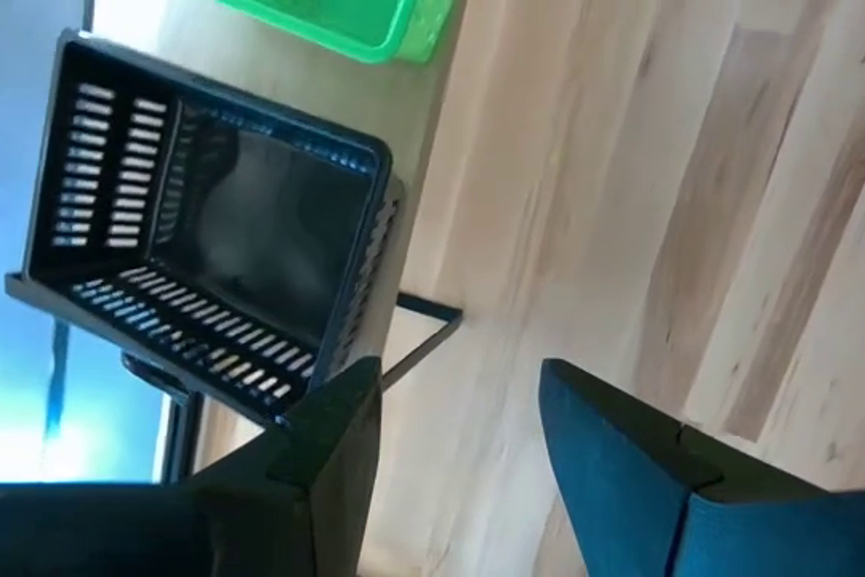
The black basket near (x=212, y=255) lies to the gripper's left.
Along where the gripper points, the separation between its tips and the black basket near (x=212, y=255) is 15.5 centimeters.
